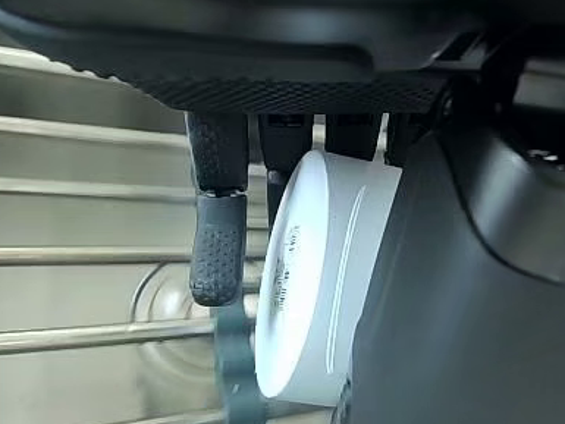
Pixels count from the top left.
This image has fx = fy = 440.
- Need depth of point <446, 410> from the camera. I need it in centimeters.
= 7.7
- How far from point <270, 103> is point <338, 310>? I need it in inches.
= 1.9
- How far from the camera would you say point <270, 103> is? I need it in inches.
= 3.5
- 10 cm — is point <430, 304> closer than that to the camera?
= yes
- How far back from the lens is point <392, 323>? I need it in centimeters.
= 7.9
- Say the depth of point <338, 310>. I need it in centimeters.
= 10.0
